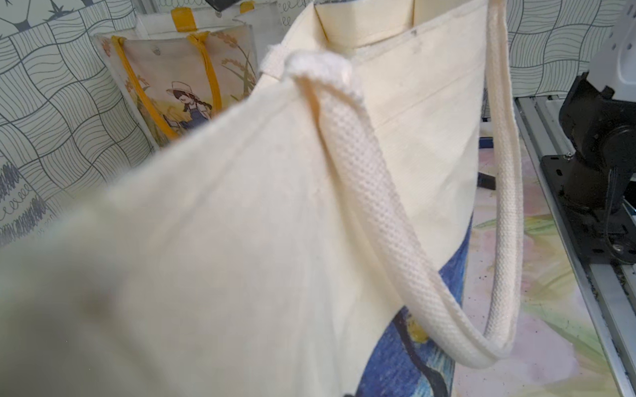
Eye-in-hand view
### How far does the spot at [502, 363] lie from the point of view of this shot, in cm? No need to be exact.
Approximately 31 cm.

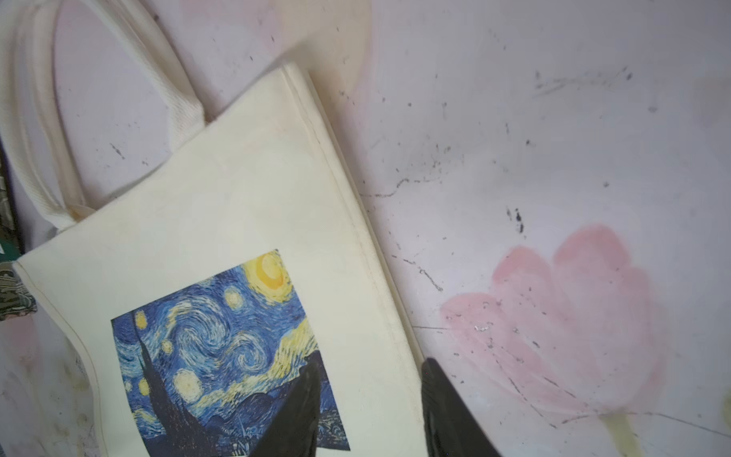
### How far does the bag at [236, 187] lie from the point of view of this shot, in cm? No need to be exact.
Approximately 19 cm.

